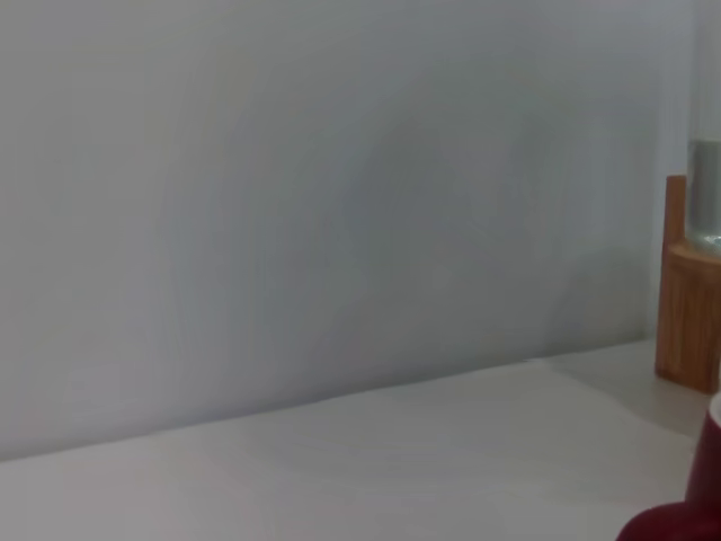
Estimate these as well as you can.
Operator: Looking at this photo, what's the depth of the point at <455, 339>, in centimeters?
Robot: 52.1 centimeters from the camera.
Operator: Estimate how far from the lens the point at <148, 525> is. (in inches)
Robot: 12.9 inches, roughly.
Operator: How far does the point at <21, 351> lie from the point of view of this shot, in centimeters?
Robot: I'd say 39.3 centimeters.
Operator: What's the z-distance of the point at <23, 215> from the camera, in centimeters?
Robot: Its depth is about 37.6 centimeters.
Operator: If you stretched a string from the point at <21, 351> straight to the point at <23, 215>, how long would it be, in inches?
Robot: Around 3.1 inches, point to point.
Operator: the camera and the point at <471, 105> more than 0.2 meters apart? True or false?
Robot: true
